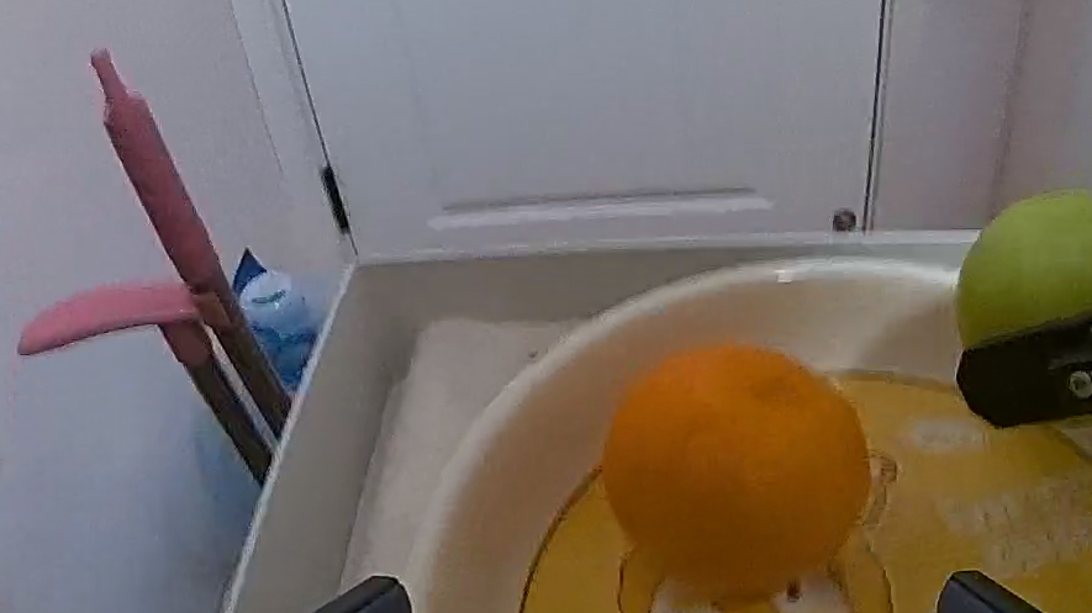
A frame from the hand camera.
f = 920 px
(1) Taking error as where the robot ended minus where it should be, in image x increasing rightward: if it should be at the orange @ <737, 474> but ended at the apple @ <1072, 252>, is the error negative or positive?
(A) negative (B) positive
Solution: (B)
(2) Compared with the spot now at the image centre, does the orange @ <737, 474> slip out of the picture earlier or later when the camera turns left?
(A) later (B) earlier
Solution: (B)
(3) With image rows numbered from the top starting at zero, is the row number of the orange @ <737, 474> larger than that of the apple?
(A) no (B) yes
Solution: (B)
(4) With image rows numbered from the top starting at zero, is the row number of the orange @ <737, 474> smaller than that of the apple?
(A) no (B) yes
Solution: (A)
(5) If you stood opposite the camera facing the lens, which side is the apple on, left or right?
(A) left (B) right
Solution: (A)
